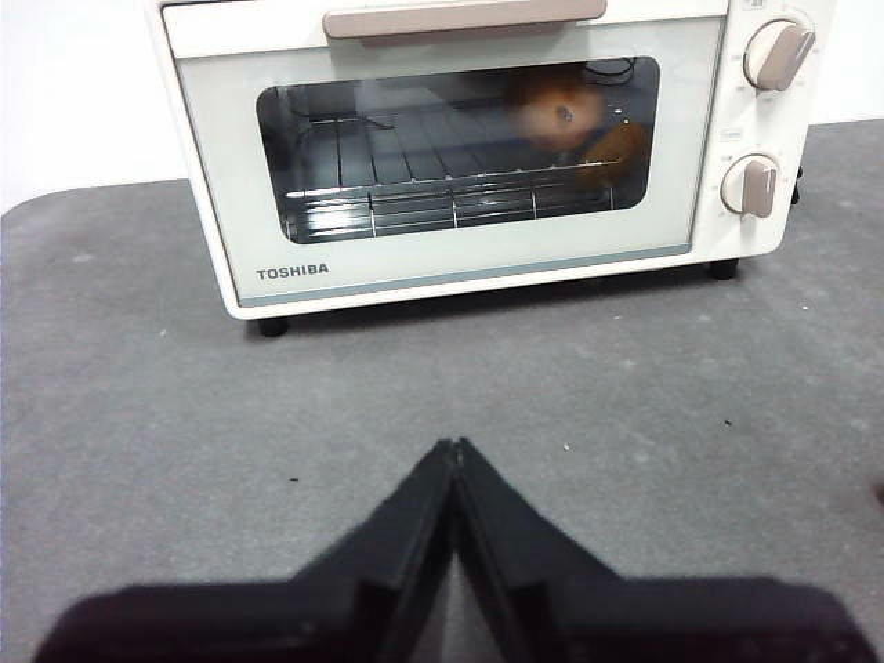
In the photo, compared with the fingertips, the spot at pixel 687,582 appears lower.
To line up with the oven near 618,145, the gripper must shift right.
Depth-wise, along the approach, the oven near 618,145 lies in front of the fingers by 27.5 cm.
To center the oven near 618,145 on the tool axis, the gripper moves 9.5 cm to the right and 4.5 cm up.
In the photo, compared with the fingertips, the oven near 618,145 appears higher.
